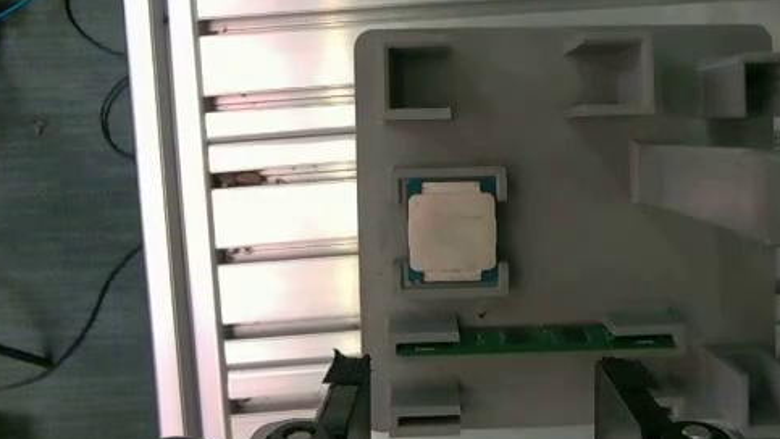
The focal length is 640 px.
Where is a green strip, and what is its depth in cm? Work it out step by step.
Position in the image: (556, 336)
Opposite edges: (399, 344), (668, 335)
Size in pixels = sqrt((668 - 399)**2 + (344 - 335)**2) = 269 px
Actual size ~ 13.2 cm
Depth = focal length * actual size / size in pixels = 640 * 13.2 / 269 = 31.4 cm
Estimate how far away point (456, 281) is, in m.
0.319
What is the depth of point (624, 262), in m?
0.332
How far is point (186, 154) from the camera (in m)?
0.331
